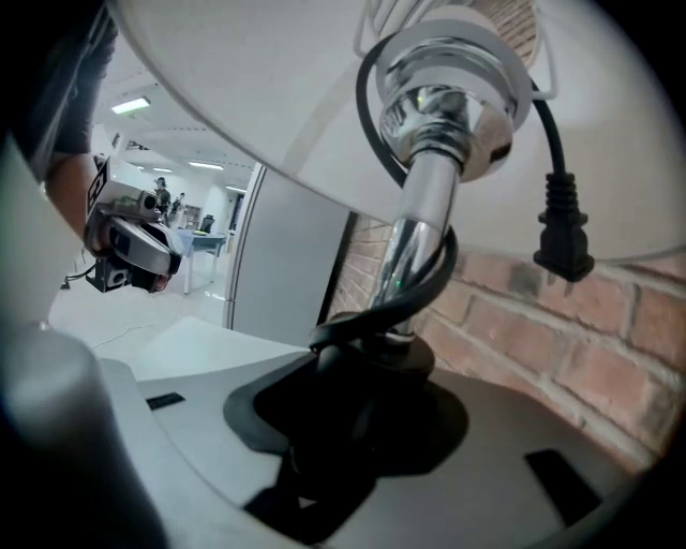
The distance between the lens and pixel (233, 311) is 0.798 meters.
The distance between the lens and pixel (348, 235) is 0.980 meters.
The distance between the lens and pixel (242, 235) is 0.739 meters.
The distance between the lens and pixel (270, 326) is 0.866 meters.
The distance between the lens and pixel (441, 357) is 0.214 meters.
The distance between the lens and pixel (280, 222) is 0.771 meters.
